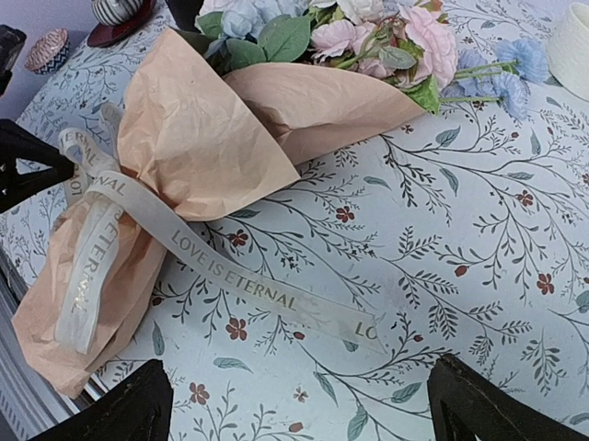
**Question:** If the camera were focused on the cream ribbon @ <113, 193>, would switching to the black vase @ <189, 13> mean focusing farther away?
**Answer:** yes

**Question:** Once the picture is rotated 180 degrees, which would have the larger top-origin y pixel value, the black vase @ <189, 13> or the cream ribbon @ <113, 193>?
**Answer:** the black vase

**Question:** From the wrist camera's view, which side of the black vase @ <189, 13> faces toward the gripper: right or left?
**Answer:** right

